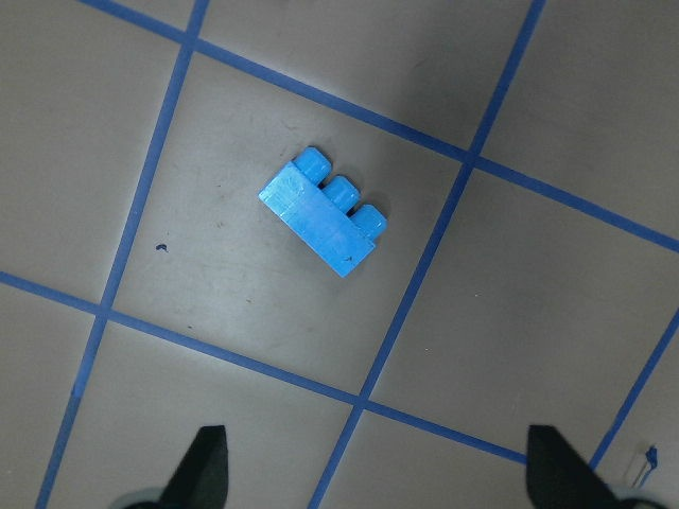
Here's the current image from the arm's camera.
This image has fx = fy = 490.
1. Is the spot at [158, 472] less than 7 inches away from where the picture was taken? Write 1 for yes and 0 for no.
0
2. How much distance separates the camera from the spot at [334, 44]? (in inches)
I'd say 15.1 inches.
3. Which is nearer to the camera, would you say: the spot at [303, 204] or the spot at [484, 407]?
The spot at [303, 204] is the nearer one.
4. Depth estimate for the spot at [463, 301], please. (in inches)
It's roughly 17.3 inches from the lens.
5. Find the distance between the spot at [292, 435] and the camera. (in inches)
About 18.2 inches.
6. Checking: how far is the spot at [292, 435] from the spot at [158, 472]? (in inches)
5.2 inches or so.
